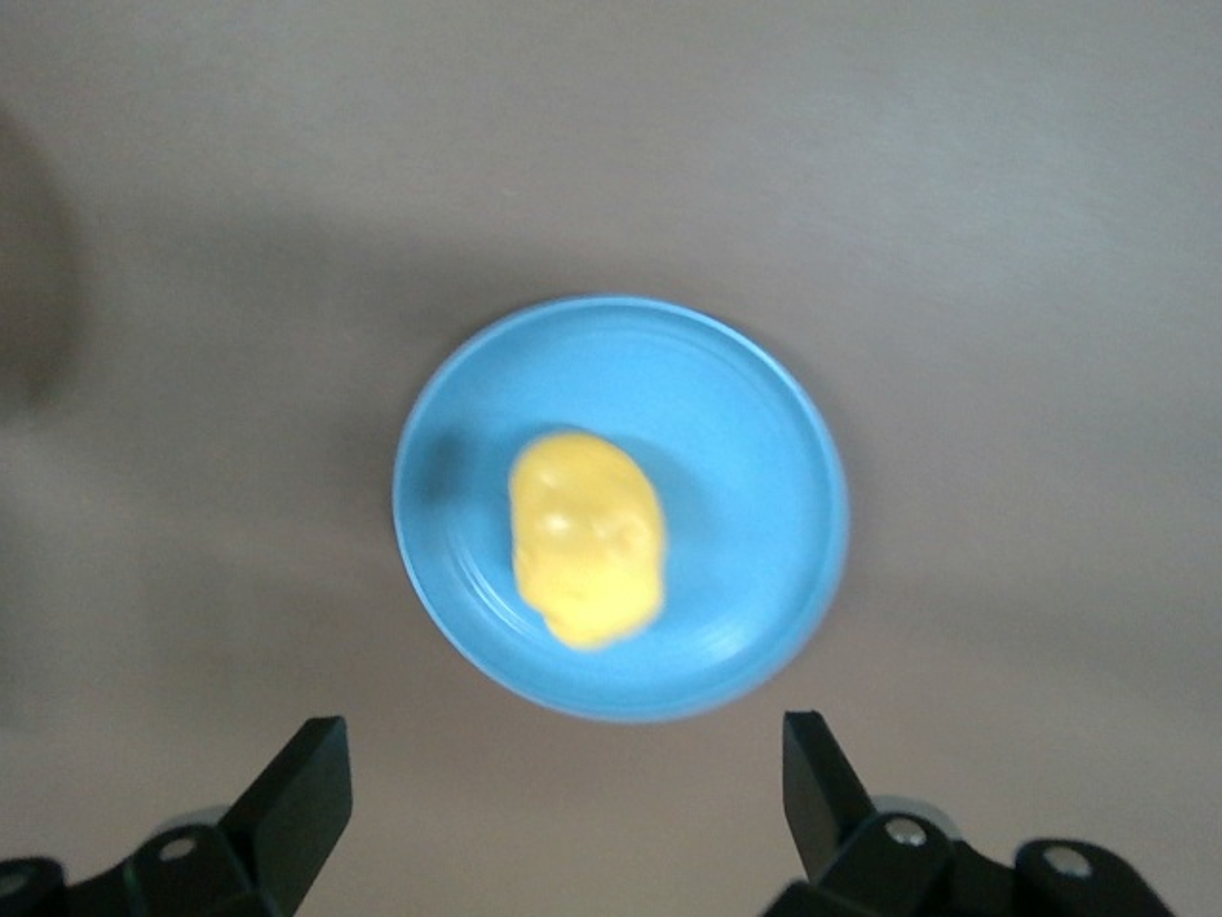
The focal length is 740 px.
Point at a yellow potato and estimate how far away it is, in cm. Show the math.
Location: (587, 511)
Edge pixels: (583, 433), (595, 647)
Size in pixels = sqrt((595 - 583)^2 + (647 - 433)^2) = 214 px
Actual size: about 9.1 cm
Distance = focal length * actual size / size in pixels = 740 * 9.1 / 214 = 31.5 cm
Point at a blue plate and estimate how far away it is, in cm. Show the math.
Location: (736, 449)
Edge pixels: (394, 509), (846, 509)
Size in pixels = 846 - 394 = 452 px
Actual size: about 19.9 cm
Distance = focal length * actual size / size in pixels = 740 * 19.9 / 452 = 32.6 cm
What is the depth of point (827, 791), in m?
0.118
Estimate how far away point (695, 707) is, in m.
0.347
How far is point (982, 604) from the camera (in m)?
0.341
